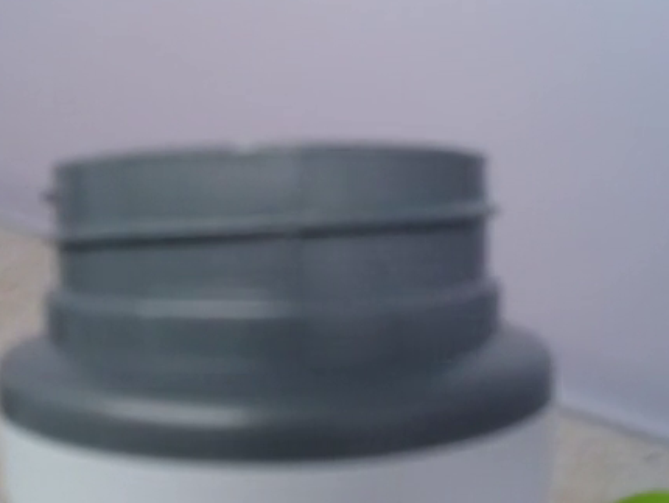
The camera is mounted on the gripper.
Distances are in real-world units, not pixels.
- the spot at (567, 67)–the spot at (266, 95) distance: 9.3 in.
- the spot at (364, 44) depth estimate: 23.4 in.
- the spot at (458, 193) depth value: 2.5 in.
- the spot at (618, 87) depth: 21.3 in.
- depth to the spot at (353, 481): 1.9 in.
